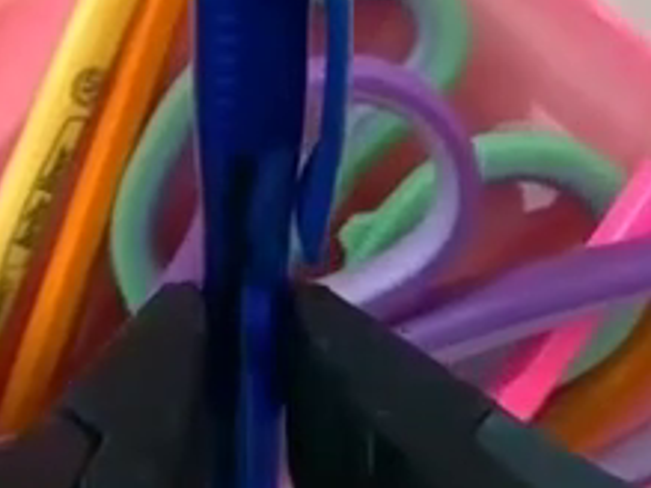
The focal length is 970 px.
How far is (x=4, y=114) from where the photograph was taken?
15.6 cm

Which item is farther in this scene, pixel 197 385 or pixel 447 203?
pixel 447 203

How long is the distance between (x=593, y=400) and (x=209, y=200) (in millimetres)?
77

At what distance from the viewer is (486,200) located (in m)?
0.148

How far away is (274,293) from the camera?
97 millimetres

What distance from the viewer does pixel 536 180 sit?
0.148m

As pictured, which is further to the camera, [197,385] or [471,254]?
[471,254]

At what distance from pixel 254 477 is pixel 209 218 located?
2.7cm

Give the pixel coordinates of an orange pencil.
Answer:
[99,185]

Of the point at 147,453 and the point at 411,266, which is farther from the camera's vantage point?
the point at 411,266

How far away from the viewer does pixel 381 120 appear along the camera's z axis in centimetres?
14.2

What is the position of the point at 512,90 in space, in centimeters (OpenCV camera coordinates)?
(2.8, -2.4, 15.3)

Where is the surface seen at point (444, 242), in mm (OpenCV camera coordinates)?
(15, -1, 135)

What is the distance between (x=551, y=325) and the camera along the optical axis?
135mm

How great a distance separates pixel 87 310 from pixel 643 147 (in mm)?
88

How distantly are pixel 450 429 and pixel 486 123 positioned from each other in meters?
0.087

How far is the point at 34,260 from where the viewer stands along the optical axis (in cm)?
14.3

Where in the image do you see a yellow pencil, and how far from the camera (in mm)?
(40,171), 142 mm

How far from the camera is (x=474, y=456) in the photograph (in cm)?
7.0
